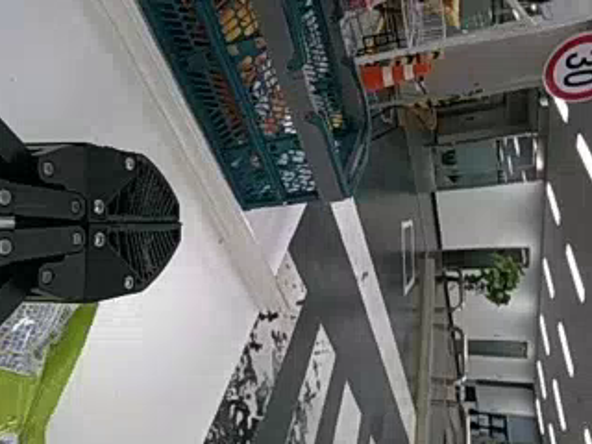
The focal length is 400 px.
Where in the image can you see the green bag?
(45, 369)

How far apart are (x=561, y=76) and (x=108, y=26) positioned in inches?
126.09

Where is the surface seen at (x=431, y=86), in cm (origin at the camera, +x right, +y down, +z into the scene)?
(159.1, -159.5, 465.2)

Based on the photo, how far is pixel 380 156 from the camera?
504.4 cm

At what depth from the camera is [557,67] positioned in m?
2.69

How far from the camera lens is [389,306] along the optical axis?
4839 millimetres

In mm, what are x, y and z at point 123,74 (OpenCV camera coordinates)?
(-170, -145, 396)

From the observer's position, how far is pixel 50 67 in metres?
0.33

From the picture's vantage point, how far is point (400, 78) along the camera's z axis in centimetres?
321.4

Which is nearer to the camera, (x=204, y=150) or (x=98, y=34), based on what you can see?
(x=98, y=34)

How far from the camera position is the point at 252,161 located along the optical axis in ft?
1.72

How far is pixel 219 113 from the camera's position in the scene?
0.49 meters

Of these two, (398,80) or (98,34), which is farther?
(398,80)

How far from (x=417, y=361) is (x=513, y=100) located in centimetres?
641.2

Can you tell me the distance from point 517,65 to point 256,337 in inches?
167.25

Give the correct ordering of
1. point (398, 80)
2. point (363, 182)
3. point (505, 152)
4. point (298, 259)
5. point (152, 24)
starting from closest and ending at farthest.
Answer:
point (152, 24) < point (298, 259) < point (398, 80) < point (363, 182) < point (505, 152)

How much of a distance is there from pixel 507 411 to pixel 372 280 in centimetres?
943.1

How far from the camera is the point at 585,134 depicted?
5.86m
